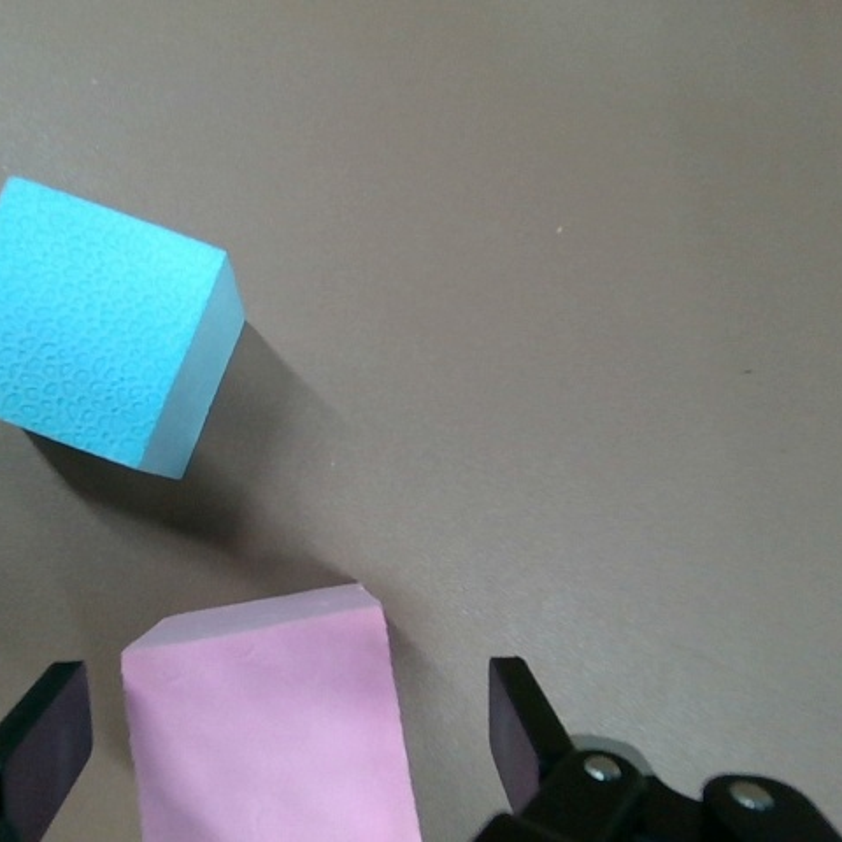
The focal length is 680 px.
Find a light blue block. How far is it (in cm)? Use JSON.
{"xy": [92, 325], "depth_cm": 16.5}
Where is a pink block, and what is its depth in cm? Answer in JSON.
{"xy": [267, 720], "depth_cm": 15.5}
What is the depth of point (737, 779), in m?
0.099
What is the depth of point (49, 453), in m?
0.220
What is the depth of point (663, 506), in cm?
22.7
